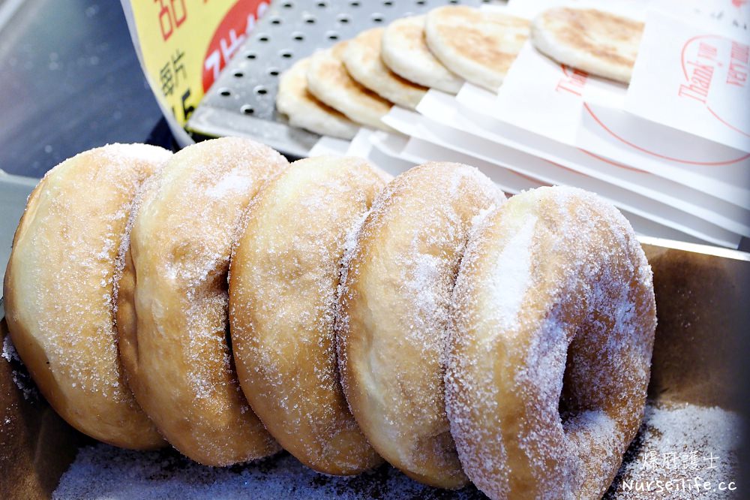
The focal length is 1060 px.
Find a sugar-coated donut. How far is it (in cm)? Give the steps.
Position in the image: (408, 314)
Edges: (394, 465), (421, 165)
Size in pixels = sqrt((421 - 394)^2 + (465 - 165)^2) = 301 px
True size: about 9.9 cm
Depth = focal length * true size / size in pixels = 1060 * 9.9 / 301 = 34.9 cm
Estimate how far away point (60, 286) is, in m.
0.374
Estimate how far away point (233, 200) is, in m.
0.379
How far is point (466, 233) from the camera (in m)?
0.364
